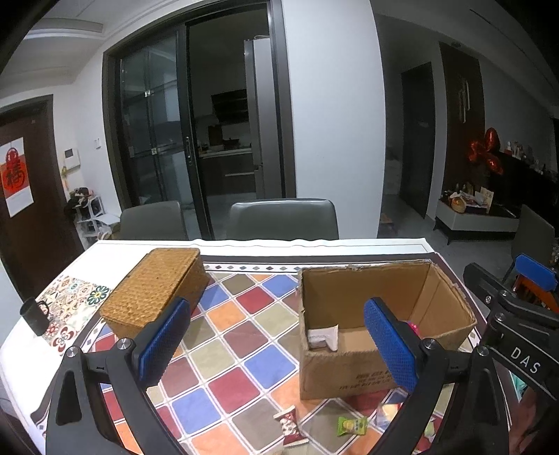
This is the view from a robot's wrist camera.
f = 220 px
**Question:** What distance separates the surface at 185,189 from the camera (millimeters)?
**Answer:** About 1585 mm.

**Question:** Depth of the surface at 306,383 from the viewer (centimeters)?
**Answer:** Somewhere near 21.5 cm.

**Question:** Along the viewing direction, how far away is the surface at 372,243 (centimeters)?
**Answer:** 63.3 cm.

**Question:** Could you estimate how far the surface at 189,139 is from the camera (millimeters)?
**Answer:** The surface at 189,139 sits about 1345 mm away.

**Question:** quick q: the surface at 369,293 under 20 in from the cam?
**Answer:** yep

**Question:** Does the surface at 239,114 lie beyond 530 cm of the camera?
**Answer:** nope

